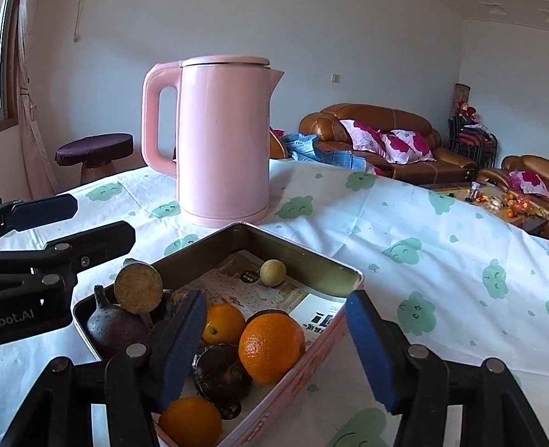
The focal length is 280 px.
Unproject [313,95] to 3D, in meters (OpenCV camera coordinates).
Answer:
(0.397, -1.296, 2.627)

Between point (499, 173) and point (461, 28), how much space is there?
2.648 meters

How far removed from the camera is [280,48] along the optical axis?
89.65 inches

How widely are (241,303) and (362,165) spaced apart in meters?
1.453

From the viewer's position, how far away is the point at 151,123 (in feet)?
1.167

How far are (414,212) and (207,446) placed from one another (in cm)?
38.2

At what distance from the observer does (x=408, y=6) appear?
2.513 meters

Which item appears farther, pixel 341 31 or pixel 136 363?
pixel 341 31

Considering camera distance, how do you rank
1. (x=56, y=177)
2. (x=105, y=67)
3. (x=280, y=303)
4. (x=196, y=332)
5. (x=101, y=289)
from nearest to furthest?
1. (x=196, y=332)
2. (x=101, y=289)
3. (x=280, y=303)
4. (x=105, y=67)
5. (x=56, y=177)

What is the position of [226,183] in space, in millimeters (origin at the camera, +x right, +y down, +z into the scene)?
(-63, -52, 361)

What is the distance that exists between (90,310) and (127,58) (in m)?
2.377

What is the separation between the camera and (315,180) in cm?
45.0

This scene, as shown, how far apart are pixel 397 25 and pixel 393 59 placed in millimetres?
488

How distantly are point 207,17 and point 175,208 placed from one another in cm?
230.4

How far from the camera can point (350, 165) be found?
1.538 m

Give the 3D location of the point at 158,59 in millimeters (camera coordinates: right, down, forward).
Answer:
(-960, -1346, 1896)

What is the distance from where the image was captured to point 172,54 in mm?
1927

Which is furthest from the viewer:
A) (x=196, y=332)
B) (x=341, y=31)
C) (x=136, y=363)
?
(x=341, y=31)

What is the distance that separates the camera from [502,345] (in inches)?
7.69

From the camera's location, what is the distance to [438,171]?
8.066 ft

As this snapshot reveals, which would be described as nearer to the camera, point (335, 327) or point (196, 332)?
point (196, 332)

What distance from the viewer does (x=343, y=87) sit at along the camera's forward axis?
2.720m
